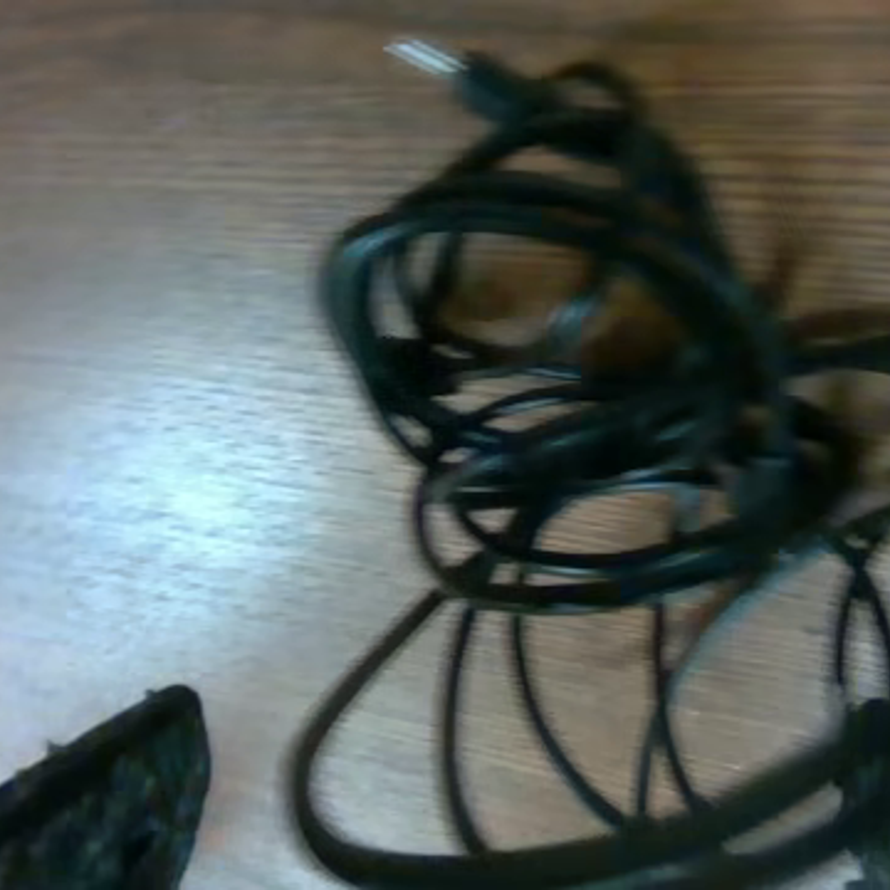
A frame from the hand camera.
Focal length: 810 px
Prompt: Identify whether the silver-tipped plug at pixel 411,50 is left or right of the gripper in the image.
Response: Left

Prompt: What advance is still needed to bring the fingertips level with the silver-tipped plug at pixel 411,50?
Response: 8.3cm

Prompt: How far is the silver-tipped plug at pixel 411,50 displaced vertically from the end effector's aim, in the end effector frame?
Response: 7.5cm up

